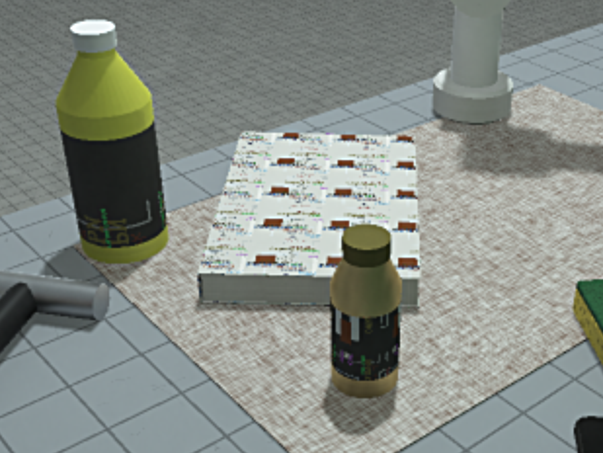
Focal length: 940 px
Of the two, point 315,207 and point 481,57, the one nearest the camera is point 315,207.
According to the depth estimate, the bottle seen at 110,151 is 70cm from the camera.
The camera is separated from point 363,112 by 100cm.
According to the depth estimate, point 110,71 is 69cm from the camera.
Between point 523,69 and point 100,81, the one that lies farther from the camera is point 523,69.
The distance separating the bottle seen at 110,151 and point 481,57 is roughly 41cm.
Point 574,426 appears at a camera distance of 57cm.
